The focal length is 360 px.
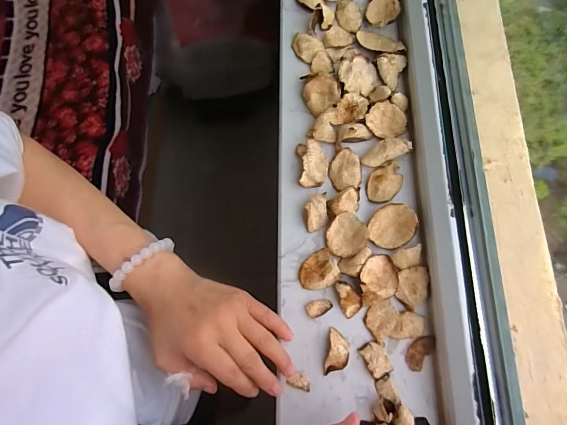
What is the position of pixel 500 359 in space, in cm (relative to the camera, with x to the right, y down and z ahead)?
(19.5, 13.2, 31.0)

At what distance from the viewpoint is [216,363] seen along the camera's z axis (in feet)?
1.02

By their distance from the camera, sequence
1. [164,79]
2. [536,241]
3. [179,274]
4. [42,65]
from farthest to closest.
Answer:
[164,79] → [42,65] → [536,241] → [179,274]

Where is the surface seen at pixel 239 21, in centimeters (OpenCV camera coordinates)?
(-12.4, -55.1, 106.4)

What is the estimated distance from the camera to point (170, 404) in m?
0.39

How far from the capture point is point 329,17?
459 millimetres

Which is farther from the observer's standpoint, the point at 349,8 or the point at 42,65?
the point at 42,65

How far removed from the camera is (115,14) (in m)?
0.91

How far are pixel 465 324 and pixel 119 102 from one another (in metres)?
0.86

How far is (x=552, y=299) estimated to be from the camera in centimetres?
39.7

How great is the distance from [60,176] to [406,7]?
0.43 m

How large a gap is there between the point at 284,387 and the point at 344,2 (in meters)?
0.46

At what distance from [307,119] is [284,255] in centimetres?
16.4

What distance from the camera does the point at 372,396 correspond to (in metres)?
0.34

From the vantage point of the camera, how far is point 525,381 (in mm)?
353

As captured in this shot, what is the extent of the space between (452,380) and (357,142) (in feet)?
0.86

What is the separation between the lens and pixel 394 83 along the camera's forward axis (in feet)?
1.42

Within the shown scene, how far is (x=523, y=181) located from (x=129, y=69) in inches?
35.24

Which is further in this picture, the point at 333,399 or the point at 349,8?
the point at 349,8

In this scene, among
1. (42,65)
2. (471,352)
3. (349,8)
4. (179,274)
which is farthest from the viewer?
(42,65)

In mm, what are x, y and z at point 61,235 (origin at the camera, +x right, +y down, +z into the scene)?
(-185, 19, 324)

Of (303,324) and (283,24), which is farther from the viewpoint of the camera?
(283,24)

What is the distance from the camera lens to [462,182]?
1.171 feet
